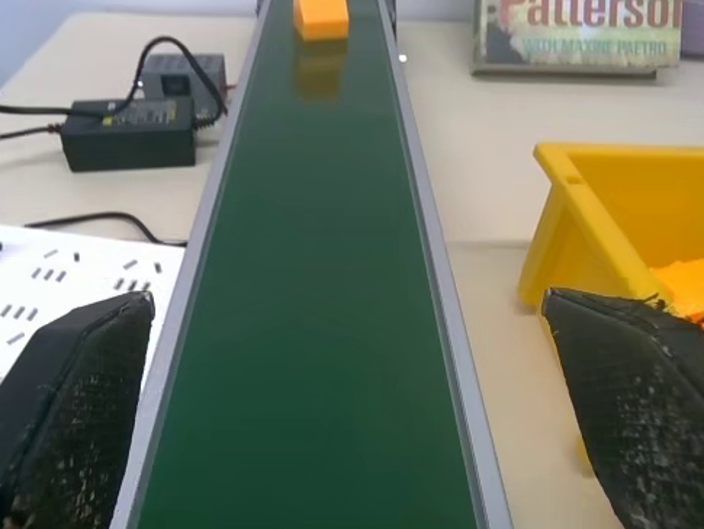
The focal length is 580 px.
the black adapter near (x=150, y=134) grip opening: 42 millimetres
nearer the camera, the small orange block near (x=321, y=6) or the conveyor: the conveyor
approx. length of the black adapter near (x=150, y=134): 87 millimetres
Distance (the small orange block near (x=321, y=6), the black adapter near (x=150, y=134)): 144 millimetres
